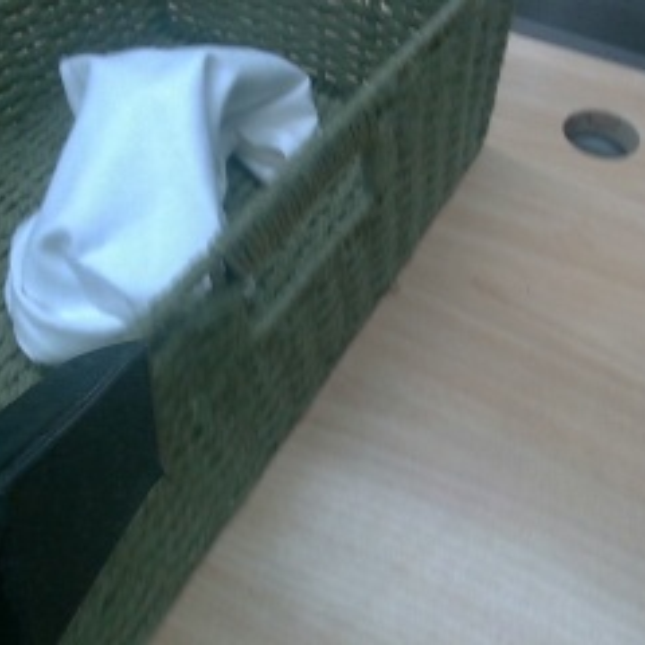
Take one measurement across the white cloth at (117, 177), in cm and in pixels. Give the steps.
True span ≈ 16.2 cm
Edges: (6, 304), (233, 46)
Span in pixels = √((233 − 6)² + (304 − 46)²) = 344 px
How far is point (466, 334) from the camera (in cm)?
28.9
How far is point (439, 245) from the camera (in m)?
0.322
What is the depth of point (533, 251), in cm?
32.1
